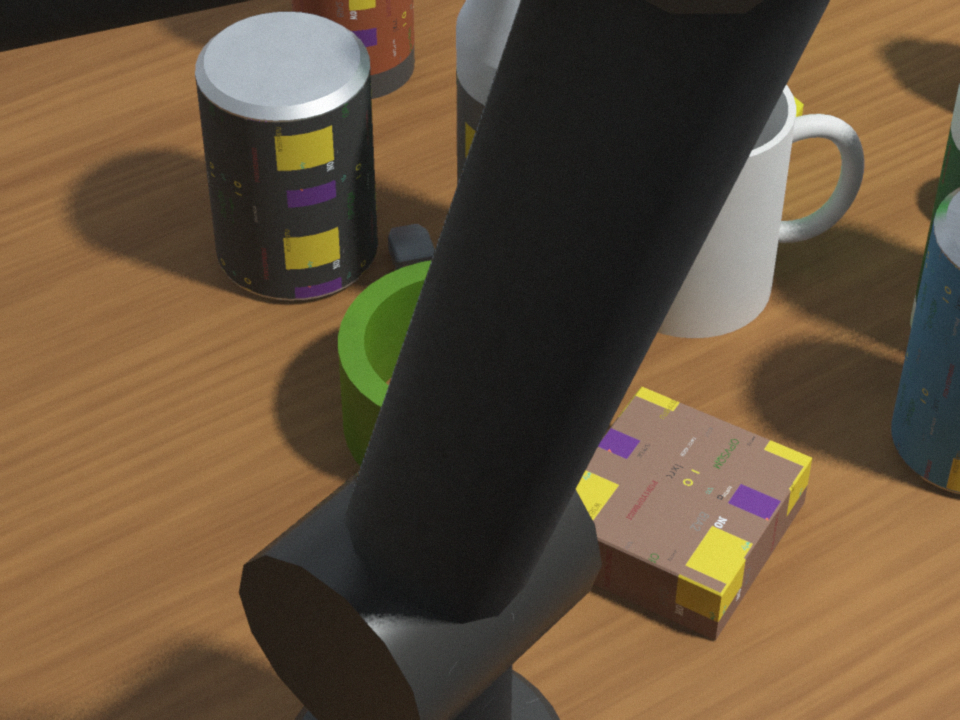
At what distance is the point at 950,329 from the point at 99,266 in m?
0.386

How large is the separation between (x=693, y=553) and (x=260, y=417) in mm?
202

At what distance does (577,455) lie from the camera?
53.8 cm

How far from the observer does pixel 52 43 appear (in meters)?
1.063

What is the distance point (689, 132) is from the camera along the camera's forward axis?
0.422m

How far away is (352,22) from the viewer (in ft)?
3.268

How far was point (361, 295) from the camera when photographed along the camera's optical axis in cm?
86.1

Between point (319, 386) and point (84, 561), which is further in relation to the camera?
point (319, 386)

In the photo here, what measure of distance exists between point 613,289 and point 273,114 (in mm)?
409

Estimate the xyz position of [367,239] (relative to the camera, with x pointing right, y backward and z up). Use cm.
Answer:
(-5.0, -92.5, 5.4)

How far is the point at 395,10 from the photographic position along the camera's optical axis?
39.48 inches

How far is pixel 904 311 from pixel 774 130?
0.105m

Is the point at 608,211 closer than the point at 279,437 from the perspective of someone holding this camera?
Yes

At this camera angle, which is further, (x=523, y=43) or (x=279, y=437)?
(x=279, y=437)

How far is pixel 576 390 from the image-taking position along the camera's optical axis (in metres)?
0.503

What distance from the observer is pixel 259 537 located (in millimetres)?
831

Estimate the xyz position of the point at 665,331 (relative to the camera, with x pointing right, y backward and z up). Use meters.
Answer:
(0.082, -0.912, 0.013)
